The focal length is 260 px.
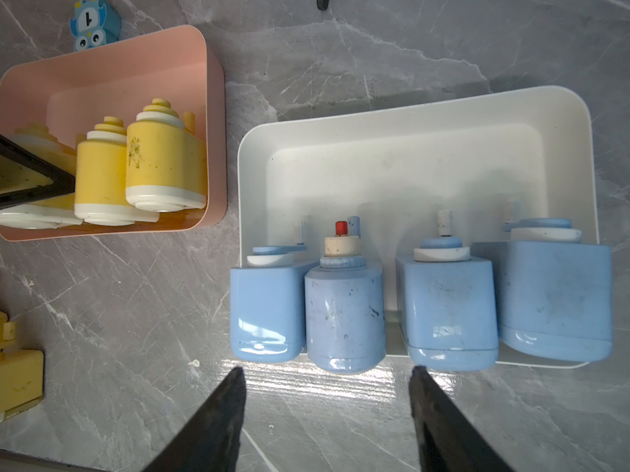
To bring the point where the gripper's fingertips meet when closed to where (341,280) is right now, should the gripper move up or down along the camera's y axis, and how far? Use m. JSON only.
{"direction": "up", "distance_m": 0.023}

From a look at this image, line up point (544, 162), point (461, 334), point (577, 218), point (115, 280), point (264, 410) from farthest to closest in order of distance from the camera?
point (115, 280)
point (264, 410)
point (544, 162)
point (577, 218)
point (461, 334)

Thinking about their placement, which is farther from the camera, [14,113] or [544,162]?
[14,113]

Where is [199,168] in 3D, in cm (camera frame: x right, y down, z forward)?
(-10.4, -5.7, 24.4)

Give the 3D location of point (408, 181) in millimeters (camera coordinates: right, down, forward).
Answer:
(87, -47, 240)

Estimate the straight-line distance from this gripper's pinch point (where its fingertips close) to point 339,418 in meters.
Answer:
0.197

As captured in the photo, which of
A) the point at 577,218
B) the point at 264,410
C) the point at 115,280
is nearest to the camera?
the point at 577,218

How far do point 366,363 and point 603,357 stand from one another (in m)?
0.131

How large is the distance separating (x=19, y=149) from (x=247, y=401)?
27.7 cm

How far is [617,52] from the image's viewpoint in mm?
203

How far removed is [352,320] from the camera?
0.164 meters

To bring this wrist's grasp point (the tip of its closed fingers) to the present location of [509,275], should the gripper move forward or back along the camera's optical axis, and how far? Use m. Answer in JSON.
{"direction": "forward", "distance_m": 0.059}

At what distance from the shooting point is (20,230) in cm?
32.4

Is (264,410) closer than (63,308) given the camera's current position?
Yes

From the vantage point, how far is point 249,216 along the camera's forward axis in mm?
248

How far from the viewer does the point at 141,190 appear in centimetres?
21.1

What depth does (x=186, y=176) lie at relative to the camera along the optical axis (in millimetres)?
229

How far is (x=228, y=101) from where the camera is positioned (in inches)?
11.52

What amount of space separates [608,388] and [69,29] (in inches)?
26.61

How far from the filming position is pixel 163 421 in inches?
11.98

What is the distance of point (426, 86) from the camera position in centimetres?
24.0

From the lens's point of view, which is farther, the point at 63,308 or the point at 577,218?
the point at 63,308

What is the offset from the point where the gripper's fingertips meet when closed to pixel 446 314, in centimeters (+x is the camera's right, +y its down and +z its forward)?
(7.5, -0.4, 6.2)

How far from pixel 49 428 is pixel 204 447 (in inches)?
17.27

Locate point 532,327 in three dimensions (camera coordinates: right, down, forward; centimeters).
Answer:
(12.6, 4.9, 14.7)

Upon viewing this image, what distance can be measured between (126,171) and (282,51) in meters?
0.187

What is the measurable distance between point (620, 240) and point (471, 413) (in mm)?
181
